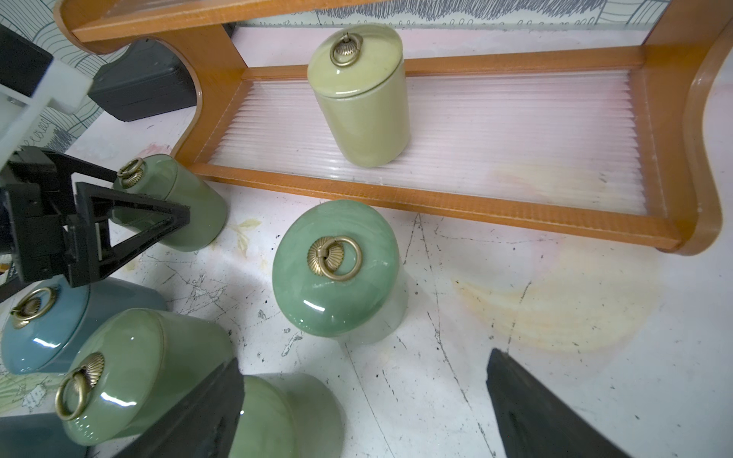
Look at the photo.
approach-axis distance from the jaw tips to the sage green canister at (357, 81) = 5.8 inches
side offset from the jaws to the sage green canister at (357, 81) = left by 0.2 inches
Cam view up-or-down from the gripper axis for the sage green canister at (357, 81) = up
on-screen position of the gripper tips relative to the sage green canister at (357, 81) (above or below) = below
